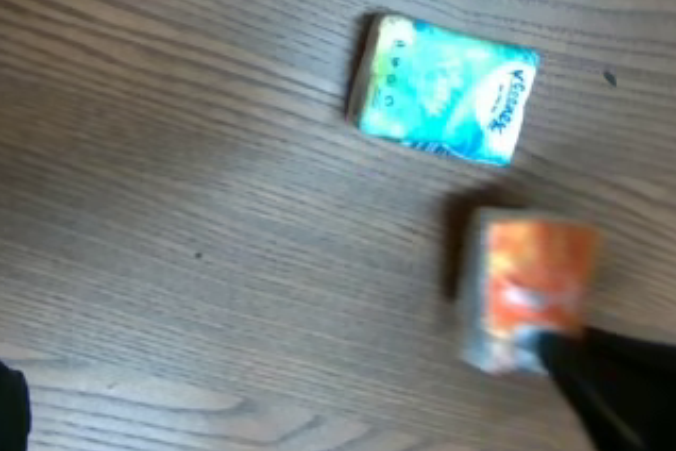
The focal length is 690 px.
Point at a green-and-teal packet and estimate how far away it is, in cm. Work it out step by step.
Pixel: (441, 84)
Endpoints: (360, 69), (525, 111)
Span in pixels = √((525 - 360)² + (111 - 69)²) = 170 px
True span ≈ 7.6 cm
Distance = focal length × true span / span in pixels = 690 × 7.6 / 170 = 30.8 cm
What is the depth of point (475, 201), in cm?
34.4
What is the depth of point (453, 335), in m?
0.356
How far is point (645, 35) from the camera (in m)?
0.344
